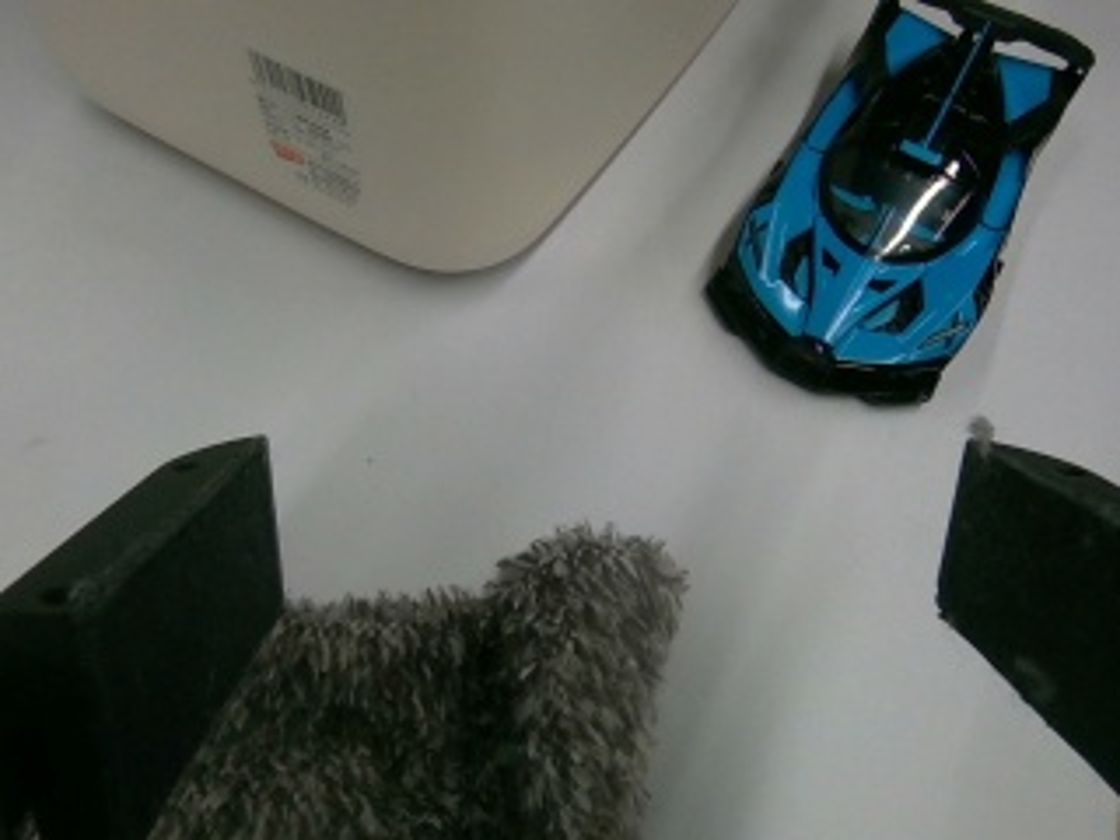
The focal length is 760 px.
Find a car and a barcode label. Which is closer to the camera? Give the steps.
Car: pixel (855, 278), depth ~ 20.0 cm
Barcode label: pixel (278, 78), depth ~ 17.2 cm
Depths: 17.2 < 20.0
Closer to the camera: barcode label
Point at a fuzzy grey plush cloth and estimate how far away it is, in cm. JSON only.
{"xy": [442, 712], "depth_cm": 12.4}
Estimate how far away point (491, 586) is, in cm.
12.6
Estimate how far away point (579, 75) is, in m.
0.179
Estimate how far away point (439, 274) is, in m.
0.218
